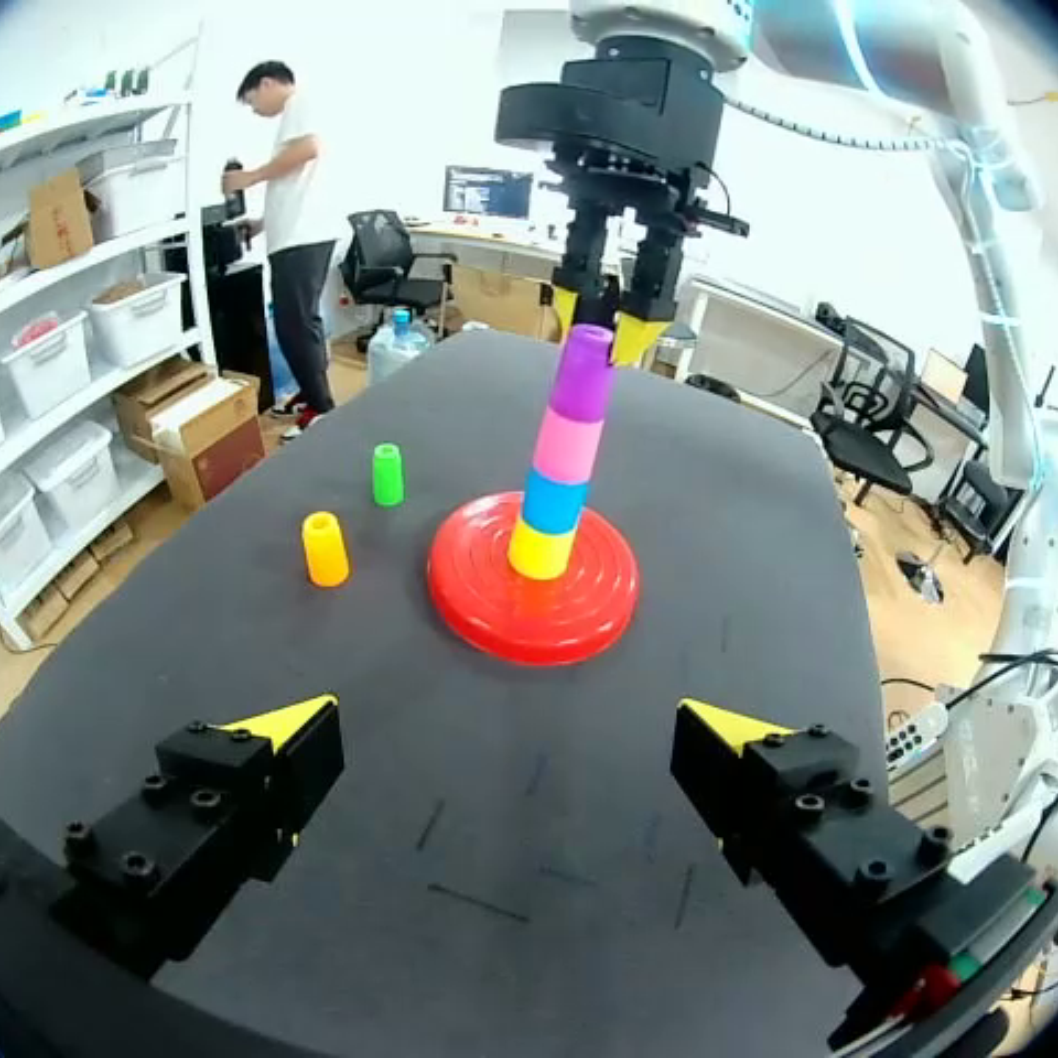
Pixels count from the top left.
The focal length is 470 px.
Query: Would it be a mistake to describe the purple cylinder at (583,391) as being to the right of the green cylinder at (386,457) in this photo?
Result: No.
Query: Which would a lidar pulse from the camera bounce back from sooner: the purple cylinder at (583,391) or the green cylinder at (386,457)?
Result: The purple cylinder.
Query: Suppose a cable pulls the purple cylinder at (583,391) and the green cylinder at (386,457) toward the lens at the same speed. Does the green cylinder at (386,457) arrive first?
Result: No.
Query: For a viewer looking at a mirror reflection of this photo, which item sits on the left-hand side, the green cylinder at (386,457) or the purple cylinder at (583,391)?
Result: The purple cylinder.
